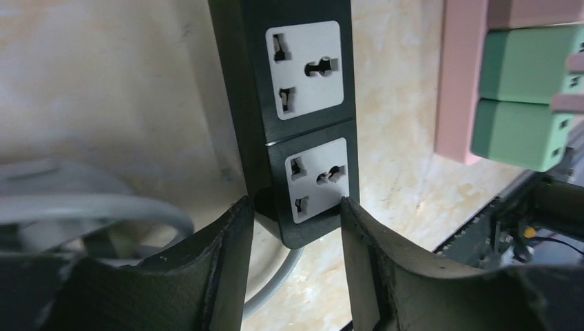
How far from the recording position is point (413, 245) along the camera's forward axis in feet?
0.296

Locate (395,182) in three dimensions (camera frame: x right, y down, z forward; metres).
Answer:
(0.073, 0.012, 0.221)

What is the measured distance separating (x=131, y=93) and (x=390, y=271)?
0.109 m

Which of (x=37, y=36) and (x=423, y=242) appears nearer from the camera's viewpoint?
(x=37, y=36)

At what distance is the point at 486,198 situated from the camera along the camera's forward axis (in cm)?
31.8

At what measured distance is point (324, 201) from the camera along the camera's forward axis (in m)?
0.134

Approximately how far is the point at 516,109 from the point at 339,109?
0.129 m

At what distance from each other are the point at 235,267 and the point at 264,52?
0.073 m

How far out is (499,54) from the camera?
0.583 ft

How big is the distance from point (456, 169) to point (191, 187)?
0.753ft

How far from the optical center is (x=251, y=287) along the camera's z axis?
0.172 metres

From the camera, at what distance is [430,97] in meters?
0.216

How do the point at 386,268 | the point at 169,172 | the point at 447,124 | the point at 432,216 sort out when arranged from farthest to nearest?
the point at 432,216
the point at 447,124
the point at 169,172
the point at 386,268

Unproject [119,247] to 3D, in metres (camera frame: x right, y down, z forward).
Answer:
(-0.072, 0.033, 0.120)

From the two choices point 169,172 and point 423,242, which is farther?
point 423,242

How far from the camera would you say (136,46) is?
11.0 cm

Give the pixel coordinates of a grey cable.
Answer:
[103, 207]

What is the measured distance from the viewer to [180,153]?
0.129m
